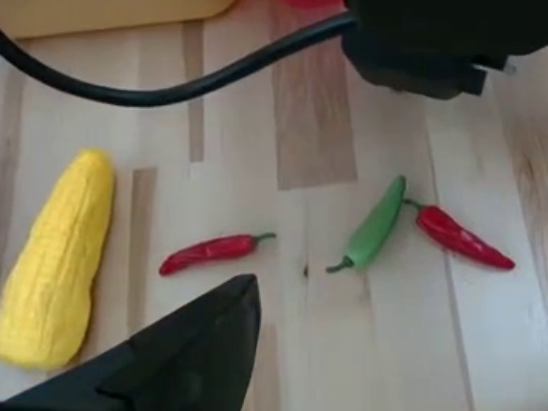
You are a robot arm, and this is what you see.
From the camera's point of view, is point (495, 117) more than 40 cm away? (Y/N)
N
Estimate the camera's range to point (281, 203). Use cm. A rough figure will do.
29 cm
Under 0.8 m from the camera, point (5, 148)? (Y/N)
Y
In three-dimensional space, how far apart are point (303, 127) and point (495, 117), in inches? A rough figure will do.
4 in
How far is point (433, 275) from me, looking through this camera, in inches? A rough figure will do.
10 in
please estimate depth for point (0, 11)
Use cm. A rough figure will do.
33 cm
